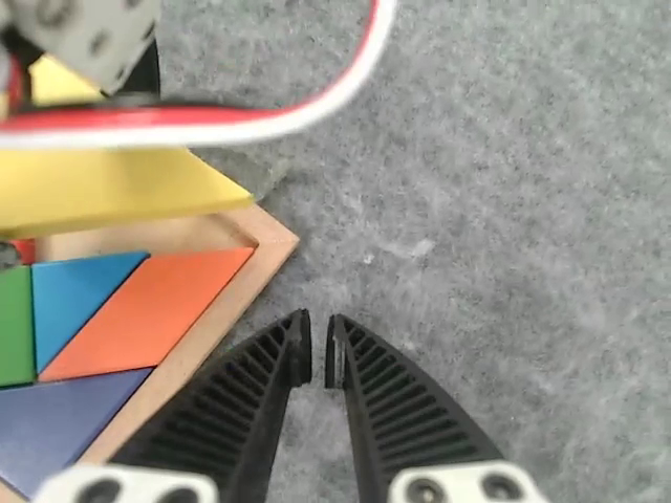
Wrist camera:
Query: Can you see whether the parallelogram at (146, 308) or pixel (536, 249) is farther from the camera?
[a] pixel (536, 249) [b] the parallelogram at (146, 308)
Result: a
Query: camera distance: pixel (179, 451) less than pixel (436, 135)?
[a] No [b] Yes
Result: b
Query: For pixel (305, 447) and pixel (116, 153), how much farther from the camera is the first?
[a] 4.1 centimetres [b] 2.8 centimetres
Result: b
Query: Along the viewing direction, how far away is pixel (224, 50)?
[a] 34.6 centimetres [b] 18.9 centimetres
Result: b
Query: what's the real distance pixel (179, 451) to the parallelogram at (146, 308)
[a] 5.7 centimetres [b] 8.1 centimetres
Result: b
